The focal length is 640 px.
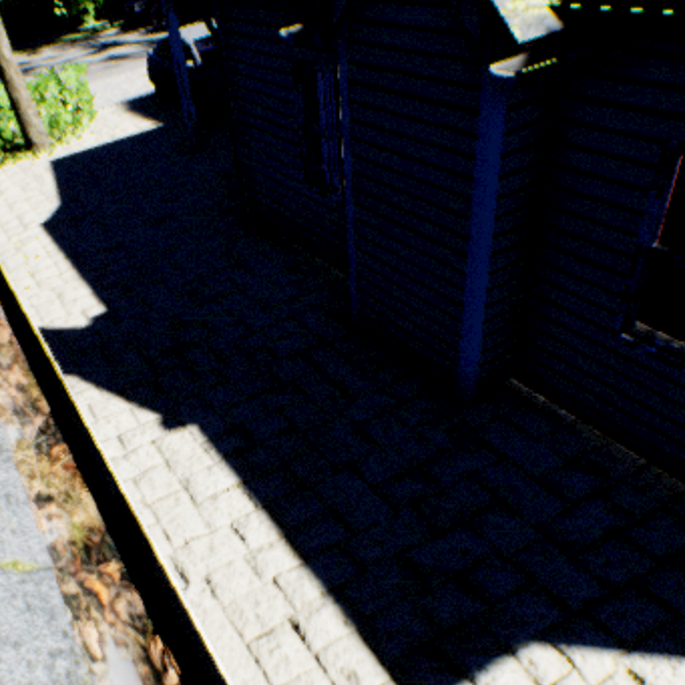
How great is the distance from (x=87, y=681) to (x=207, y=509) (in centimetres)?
508

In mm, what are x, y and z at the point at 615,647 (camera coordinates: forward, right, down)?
(4490, 1867, 2142)

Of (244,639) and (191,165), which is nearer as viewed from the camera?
(244,639)

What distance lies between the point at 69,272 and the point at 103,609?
10041 millimetres

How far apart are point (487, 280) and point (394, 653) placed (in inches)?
133

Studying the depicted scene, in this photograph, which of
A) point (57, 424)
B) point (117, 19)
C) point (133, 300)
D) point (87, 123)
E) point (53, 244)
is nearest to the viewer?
point (57, 424)

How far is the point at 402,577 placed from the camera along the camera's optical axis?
5024 mm

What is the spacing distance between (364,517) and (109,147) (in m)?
13.2

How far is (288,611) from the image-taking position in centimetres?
477

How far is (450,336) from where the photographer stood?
6.73 metres

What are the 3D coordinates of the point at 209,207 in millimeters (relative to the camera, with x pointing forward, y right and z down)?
(11913, -2457, -2307)

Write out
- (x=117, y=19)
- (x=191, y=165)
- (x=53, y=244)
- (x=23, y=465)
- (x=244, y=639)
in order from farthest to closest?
(x=117, y=19) → (x=191, y=165) → (x=53, y=244) → (x=244, y=639) → (x=23, y=465)

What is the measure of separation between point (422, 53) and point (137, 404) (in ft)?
14.4

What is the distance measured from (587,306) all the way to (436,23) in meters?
2.56

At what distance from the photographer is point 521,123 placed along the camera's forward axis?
5.64 metres

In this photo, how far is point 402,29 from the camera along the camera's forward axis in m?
5.94

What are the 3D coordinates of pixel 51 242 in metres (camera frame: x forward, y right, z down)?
(11.37, -5.27, -1.75)

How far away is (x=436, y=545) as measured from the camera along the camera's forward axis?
5.29m

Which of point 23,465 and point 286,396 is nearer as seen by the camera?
point 23,465

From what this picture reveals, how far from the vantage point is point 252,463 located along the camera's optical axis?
623cm

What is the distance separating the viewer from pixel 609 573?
5.02m

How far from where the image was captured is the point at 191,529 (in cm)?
552

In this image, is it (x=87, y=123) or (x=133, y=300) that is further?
(x=87, y=123)
